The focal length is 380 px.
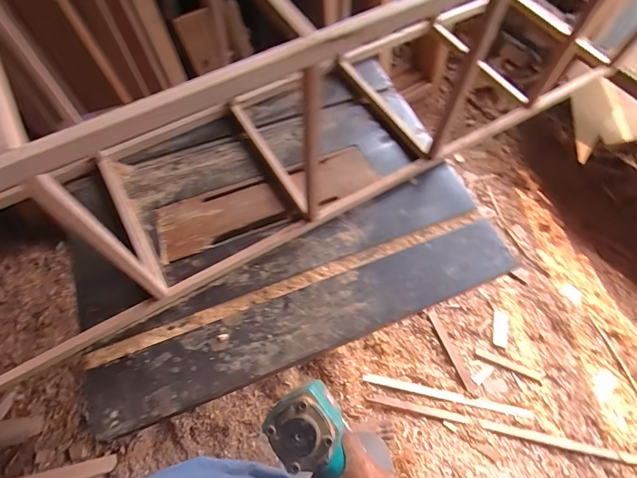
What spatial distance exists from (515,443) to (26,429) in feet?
4.99

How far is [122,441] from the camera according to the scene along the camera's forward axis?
3.873ft

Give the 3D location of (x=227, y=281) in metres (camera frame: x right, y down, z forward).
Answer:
(-0.166, 0.078, 0.688)

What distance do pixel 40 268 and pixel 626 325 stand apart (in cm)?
220.5

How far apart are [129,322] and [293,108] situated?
22.74 inches

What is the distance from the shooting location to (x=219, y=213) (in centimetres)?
75.7

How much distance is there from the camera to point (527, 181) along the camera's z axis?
173.6cm

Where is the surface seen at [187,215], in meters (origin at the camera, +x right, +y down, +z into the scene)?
(-0.264, -0.047, 0.754)

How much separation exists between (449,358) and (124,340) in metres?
1.07

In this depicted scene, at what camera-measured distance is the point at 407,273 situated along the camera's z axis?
2.279 ft

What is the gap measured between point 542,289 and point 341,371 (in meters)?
0.84

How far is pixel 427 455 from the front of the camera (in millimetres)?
1133

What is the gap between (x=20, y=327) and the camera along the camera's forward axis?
1.36 meters

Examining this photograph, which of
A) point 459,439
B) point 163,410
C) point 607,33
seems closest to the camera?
point 163,410

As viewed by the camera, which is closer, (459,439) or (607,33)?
(459,439)

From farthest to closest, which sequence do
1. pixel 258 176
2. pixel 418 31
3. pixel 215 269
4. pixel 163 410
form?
pixel 418 31 > pixel 258 176 > pixel 215 269 > pixel 163 410

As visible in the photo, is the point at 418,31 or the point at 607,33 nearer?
the point at 418,31

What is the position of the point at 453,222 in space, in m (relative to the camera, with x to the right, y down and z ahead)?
(0.273, -0.034, 0.757)

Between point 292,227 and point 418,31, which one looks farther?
point 418,31

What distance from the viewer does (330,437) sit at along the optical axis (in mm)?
322

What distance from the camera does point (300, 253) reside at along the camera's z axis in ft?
2.33

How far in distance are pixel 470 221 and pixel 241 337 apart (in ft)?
1.64

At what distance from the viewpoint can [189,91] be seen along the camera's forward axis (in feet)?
1.16
